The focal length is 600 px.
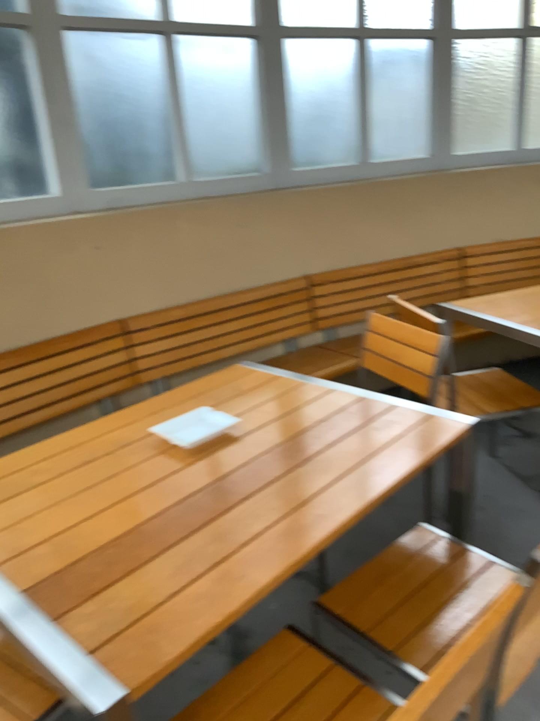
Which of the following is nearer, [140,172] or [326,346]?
[140,172]

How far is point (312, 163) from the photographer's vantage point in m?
3.38

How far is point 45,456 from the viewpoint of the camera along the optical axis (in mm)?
1584

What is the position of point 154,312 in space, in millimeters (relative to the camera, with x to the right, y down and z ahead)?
(-534, -187, 2822)

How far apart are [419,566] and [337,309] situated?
6.87 feet

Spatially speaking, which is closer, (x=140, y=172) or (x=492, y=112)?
(x=140, y=172)

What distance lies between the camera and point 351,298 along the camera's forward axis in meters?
3.49

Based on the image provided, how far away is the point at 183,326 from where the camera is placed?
9.50 ft

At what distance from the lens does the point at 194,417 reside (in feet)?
5.68

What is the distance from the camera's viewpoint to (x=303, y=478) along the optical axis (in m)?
1.40

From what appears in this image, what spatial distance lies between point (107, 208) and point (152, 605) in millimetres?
2041

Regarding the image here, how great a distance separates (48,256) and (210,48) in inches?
53.3

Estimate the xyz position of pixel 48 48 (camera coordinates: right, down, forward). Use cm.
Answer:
(-90, -124, 246)

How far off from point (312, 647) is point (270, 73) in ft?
8.87

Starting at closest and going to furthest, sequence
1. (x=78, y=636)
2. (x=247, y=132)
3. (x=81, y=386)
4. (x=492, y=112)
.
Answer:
1. (x=78, y=636)
2. (x=81, y=386)
3. (x=247, y=132)
4. (x=492, y=112)

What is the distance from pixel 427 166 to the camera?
12.0ft

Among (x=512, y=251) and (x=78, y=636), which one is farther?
(x=512, y=251)

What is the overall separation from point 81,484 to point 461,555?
96 centimetres

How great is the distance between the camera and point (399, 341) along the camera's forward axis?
7.09ft

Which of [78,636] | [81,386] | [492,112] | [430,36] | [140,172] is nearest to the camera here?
[78,636]

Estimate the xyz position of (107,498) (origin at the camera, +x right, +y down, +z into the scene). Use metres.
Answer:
(-0.37, 0.33, 1.37)

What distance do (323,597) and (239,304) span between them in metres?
1.82

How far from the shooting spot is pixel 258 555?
1154 millimetres
